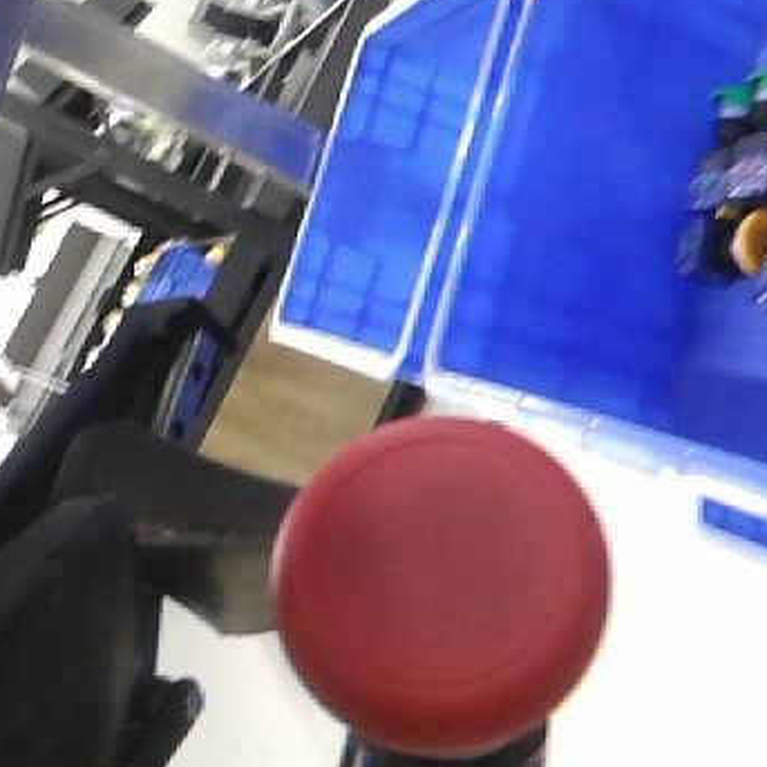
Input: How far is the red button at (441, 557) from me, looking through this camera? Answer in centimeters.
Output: Roughly 12.0 centimeters
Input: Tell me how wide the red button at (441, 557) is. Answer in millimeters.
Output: Roughly 36 millimeters
